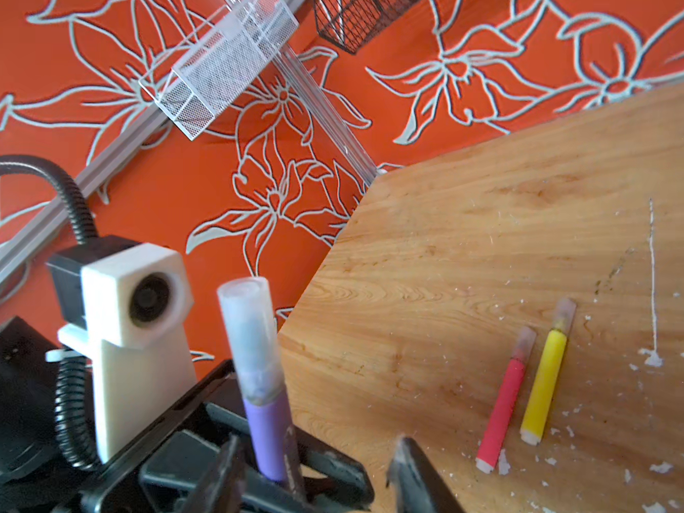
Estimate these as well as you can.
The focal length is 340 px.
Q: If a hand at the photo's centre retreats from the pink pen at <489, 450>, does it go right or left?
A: left
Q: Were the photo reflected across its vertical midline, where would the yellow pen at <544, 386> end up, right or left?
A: left
